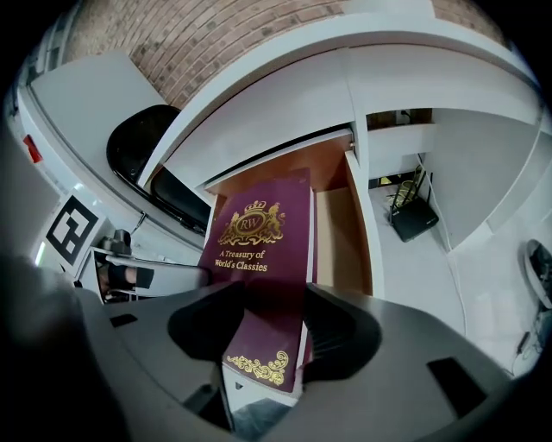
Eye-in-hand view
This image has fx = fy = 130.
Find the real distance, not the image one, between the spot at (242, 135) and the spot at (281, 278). Around 16.6 cm.
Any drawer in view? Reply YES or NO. YES.
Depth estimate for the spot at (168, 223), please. Around 40.8 cm.
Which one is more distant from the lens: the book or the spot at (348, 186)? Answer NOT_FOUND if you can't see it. The spot at (348, 186).
